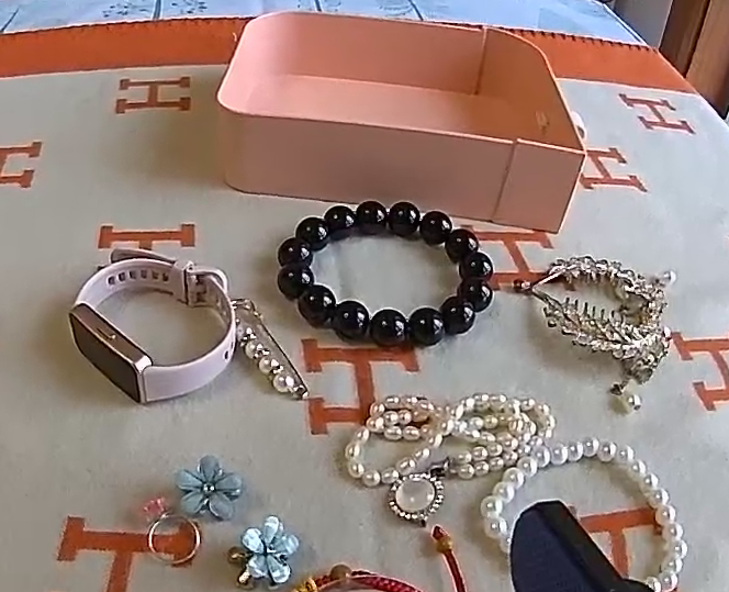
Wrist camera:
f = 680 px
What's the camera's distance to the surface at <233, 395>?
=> Roughly 25.0 cm from the viewpoint.
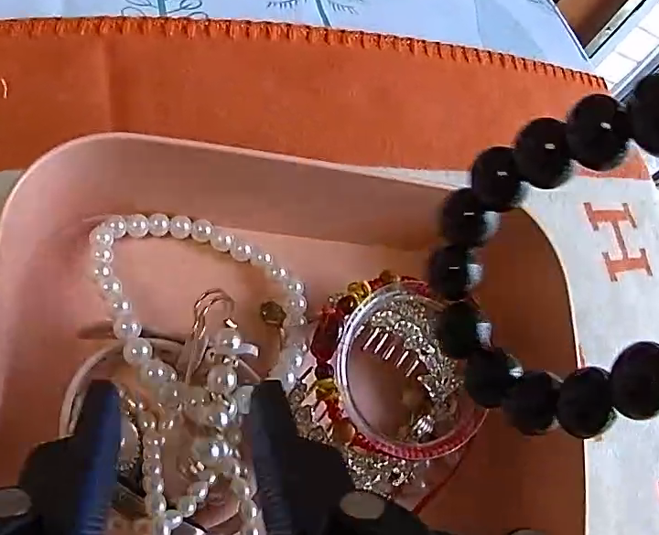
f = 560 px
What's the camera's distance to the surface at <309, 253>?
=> Roughly 20.4 cm from the viewpoint.
